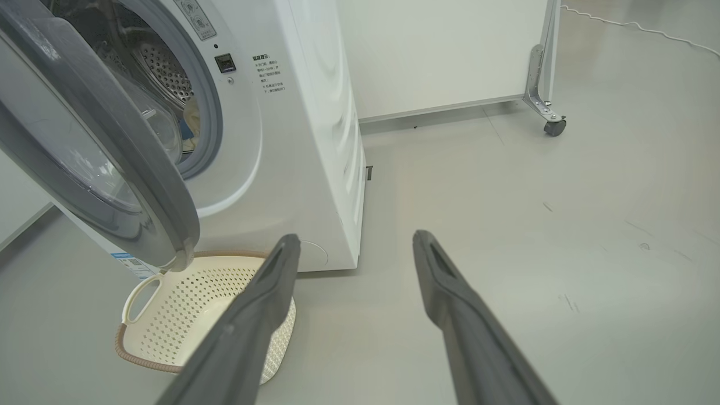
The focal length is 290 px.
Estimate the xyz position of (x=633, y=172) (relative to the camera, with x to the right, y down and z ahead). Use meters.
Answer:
(0.720, -0.079, 0.742)

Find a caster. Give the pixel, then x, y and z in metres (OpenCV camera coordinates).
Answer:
(553, 126), at (0.613, -0.242, 0.909)

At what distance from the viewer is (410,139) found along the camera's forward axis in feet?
3.500

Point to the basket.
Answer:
(153, 355)

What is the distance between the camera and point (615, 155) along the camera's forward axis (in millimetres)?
807

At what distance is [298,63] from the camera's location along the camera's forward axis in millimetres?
368

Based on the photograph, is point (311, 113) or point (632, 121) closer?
point (311, 113)

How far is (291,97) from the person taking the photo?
15.01 inches

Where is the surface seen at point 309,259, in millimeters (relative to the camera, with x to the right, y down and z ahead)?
(-109, 122, 621)

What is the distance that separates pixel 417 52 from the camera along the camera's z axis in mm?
938

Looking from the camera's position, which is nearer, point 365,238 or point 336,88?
point 336,88

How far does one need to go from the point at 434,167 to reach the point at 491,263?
0.387 metres

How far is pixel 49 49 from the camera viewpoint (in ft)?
0.579

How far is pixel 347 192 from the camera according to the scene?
603 millimetres

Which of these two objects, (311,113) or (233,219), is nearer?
(311,113)

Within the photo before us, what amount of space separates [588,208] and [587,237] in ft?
0.323

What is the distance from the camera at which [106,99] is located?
0.204 meters

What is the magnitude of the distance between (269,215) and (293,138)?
0.178 meters

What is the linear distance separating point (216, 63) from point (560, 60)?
5.374 feet
